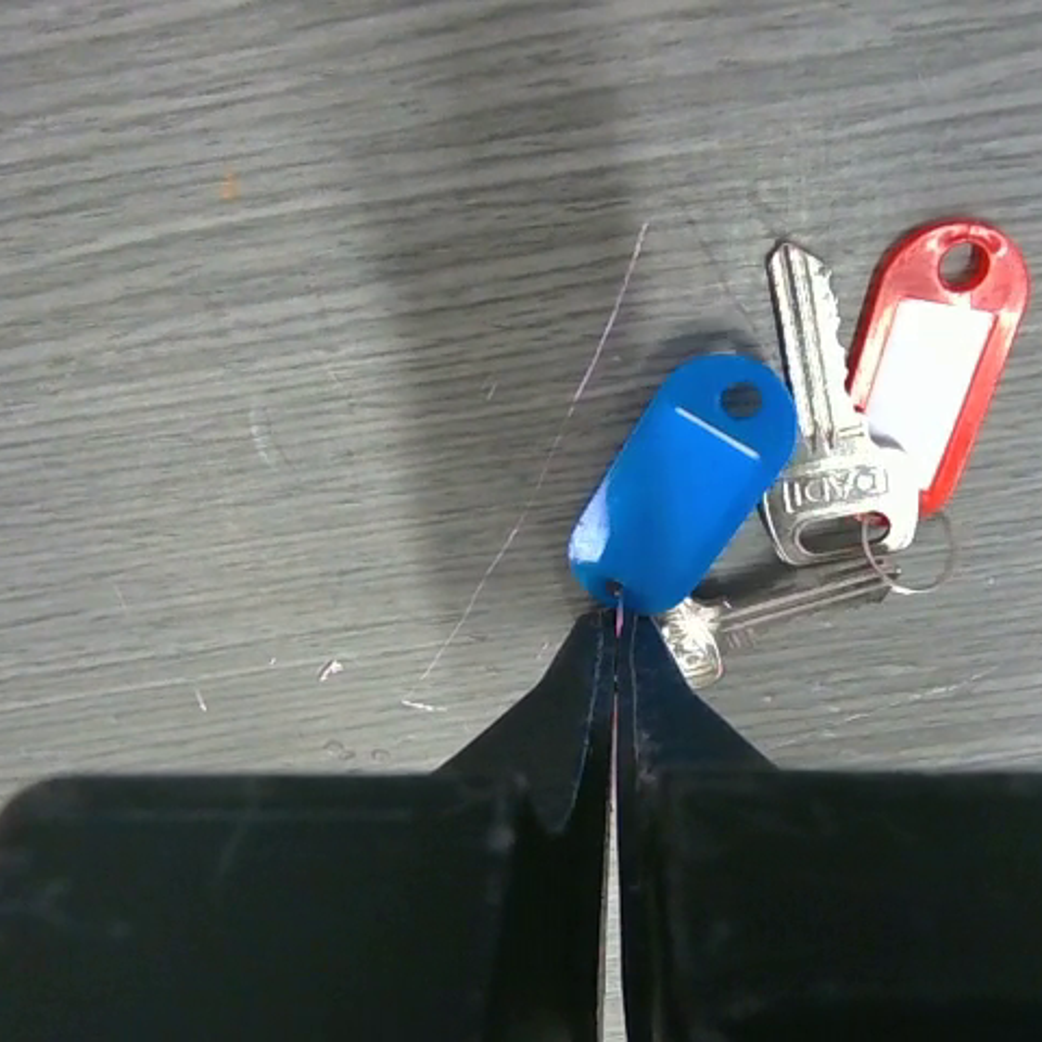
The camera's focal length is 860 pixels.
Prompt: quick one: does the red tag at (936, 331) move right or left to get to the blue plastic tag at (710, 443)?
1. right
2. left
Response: 2.

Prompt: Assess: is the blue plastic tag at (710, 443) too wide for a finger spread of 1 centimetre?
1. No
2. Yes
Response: 2.

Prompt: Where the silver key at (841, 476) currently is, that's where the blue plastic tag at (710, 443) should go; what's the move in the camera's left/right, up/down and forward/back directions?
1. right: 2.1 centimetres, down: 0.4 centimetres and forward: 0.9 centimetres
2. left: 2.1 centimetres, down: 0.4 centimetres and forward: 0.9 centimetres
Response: 1.

